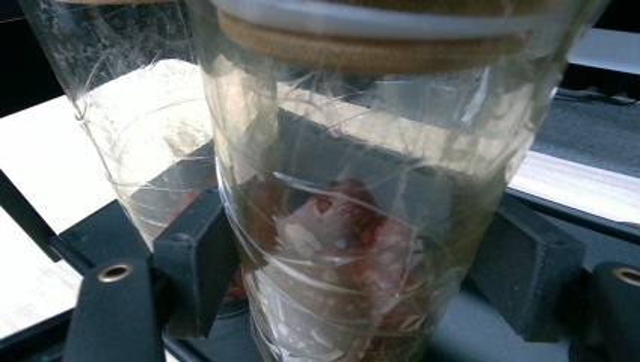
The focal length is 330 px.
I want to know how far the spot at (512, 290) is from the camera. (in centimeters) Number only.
7.5
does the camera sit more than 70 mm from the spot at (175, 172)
yes
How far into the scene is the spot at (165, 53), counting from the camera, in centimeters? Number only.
8.7
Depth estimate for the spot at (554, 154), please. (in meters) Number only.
1.188
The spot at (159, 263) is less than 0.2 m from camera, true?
yes
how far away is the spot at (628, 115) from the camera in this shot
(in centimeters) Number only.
138.7
